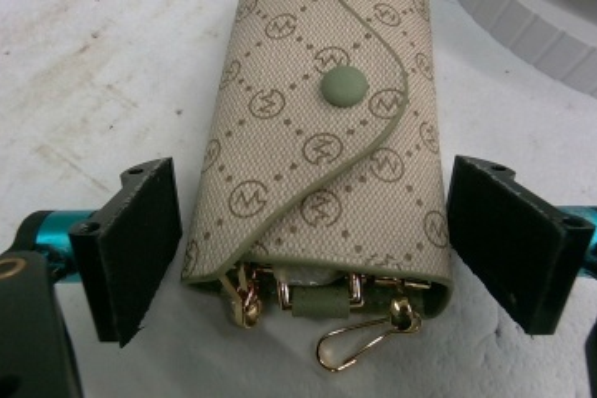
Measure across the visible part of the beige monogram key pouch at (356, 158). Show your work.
True size ≈ 5.5 cm
Edges: (206, 158), (438, 158)
Size in the image = 438 − 206 = 232 px
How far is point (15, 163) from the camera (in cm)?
10.8
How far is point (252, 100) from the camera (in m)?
0.083
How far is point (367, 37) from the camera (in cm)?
8.5
